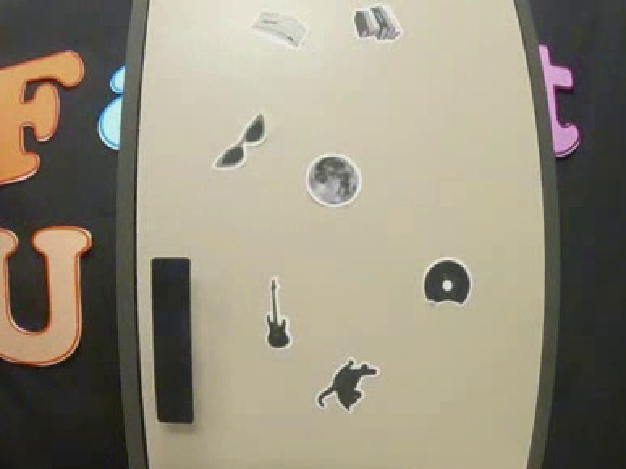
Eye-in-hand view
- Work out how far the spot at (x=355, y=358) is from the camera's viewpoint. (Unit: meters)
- 0.393 meters
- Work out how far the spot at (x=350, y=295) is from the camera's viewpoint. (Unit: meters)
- 0.396 meters
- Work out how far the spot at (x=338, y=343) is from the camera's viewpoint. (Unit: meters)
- 0.393 meters
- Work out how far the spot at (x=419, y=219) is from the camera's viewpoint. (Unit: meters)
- 0.406 meters
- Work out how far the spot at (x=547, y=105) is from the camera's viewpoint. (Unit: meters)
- 0.425 meters
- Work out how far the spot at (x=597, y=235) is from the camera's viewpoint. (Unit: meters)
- 0.944 meters
